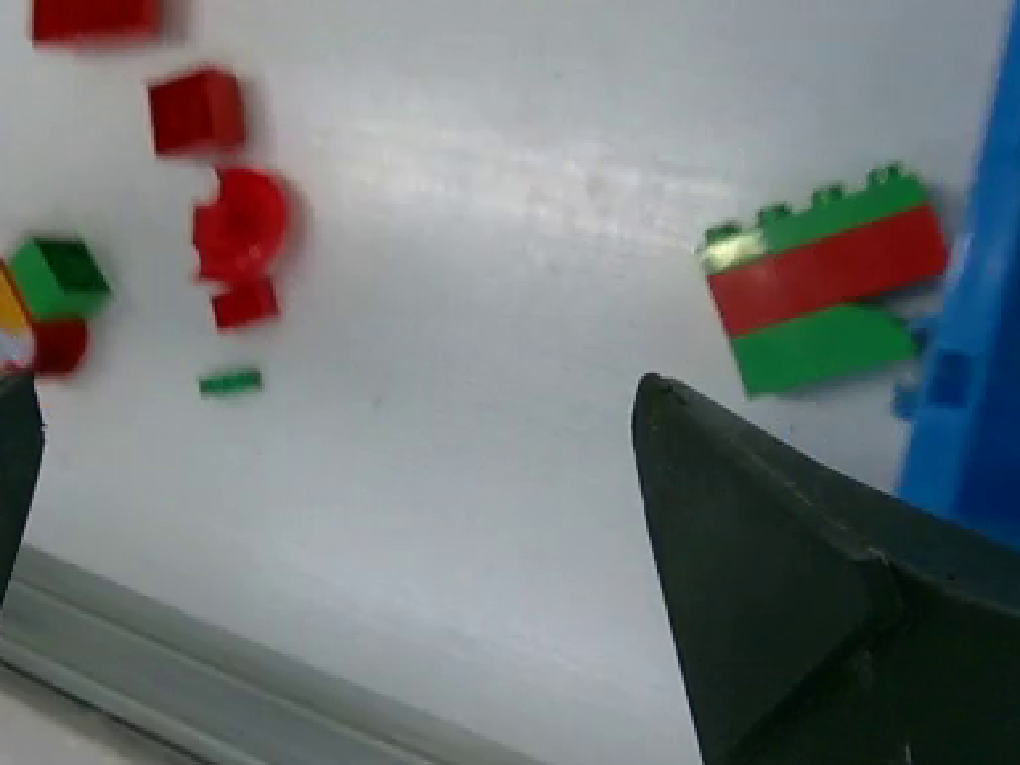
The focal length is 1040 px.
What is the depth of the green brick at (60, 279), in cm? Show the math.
Real span ≈ 4.1 cm
Edges: (38, 235), (81, 321)
Span in pixels = sqrt((81 - 38)^2 + (321 - 235)^2) = 96 px
Distance from the camera = focal length * real span / span in pixels = 1040 * 4.1 / 96 = 44.4 cm
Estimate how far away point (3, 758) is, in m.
0.472
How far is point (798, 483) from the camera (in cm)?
10.1
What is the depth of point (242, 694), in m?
0.425
